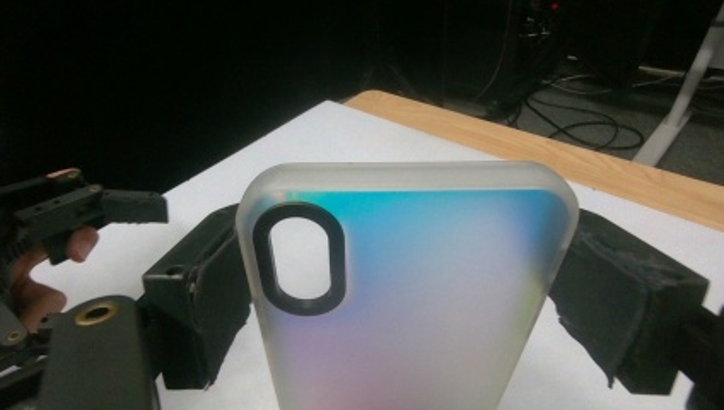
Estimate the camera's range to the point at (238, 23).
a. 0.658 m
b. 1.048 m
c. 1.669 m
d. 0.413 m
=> b. 1.048 m
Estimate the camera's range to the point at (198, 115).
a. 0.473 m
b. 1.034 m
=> b. 1.034 m
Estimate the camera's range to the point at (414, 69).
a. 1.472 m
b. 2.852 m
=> a. 1.472 m
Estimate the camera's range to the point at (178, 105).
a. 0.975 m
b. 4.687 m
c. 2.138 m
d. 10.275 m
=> a. 0.975 m
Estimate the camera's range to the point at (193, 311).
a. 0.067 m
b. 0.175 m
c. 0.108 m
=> a. 0.067 m
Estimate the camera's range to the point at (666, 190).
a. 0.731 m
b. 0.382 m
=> b. 0.382 m
